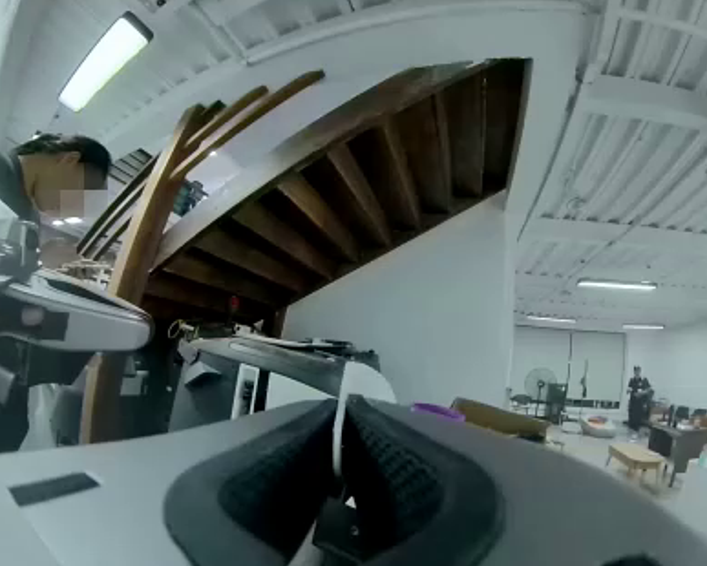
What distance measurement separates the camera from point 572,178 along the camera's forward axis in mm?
1797

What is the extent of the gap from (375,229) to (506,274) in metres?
1.124

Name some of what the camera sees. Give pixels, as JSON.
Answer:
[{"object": "scoop", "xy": [340, 431]}]

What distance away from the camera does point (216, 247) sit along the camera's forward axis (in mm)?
1445

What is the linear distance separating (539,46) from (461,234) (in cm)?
149.4

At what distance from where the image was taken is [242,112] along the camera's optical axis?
4.179 feet

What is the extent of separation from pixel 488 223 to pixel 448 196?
48.0 cm

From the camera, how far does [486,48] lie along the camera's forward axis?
0.877 metres

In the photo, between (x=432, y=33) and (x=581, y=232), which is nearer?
(x=432, y=33)

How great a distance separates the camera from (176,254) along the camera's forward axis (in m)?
1.284

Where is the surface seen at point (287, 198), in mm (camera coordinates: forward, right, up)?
(1366, -342, 439)

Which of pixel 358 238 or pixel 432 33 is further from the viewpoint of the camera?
pixel 358 238

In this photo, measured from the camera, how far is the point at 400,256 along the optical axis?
224.8cm

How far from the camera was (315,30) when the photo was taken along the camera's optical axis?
38.63 inches

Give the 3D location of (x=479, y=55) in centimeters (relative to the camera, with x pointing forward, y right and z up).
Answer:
(92.2, 55.5, 98.7)

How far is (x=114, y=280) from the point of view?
1.177m

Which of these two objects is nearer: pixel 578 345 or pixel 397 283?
pixel 397 283

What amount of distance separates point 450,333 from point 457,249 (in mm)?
679
